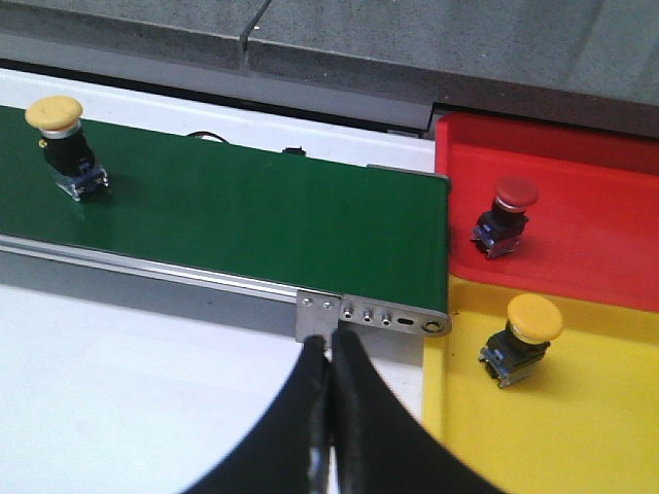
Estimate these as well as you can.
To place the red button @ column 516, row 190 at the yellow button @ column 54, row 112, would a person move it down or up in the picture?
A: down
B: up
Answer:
B
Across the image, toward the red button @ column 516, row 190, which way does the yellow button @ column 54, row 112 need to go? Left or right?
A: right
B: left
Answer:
A
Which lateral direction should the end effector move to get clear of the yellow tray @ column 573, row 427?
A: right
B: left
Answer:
B
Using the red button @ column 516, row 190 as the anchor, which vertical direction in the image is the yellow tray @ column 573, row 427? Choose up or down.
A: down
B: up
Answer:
A
